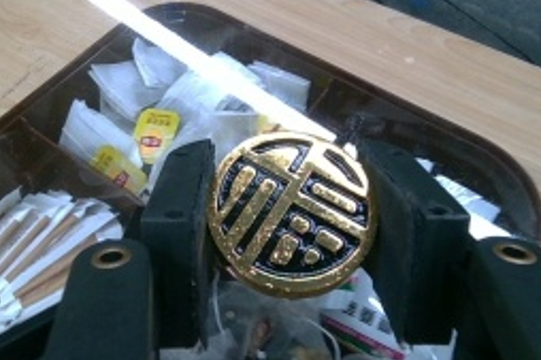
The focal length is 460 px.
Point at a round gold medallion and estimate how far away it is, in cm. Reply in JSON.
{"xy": [292, 211], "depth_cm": 8.8}
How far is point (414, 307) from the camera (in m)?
0.07
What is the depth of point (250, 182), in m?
0.09
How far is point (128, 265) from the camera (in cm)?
6.6
